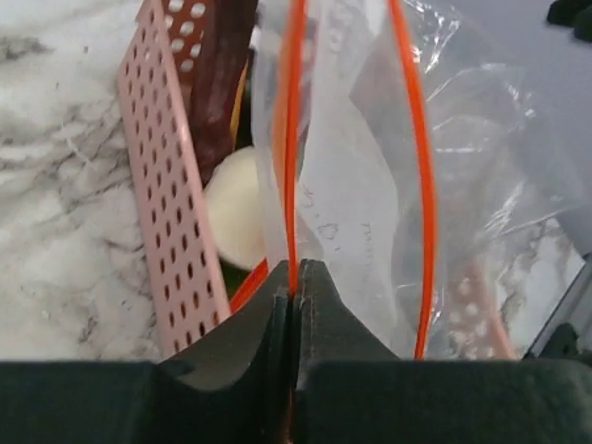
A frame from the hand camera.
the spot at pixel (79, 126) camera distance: 12.4 in
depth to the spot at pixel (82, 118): 12.6 in
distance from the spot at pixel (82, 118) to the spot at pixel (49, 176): 1.9 in
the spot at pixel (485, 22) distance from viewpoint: 27.9 in
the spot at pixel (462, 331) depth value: 13.9 in
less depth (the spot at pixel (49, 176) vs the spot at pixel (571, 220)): the spot at pixel (49, 176)
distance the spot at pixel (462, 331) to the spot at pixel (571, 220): 18.1 in
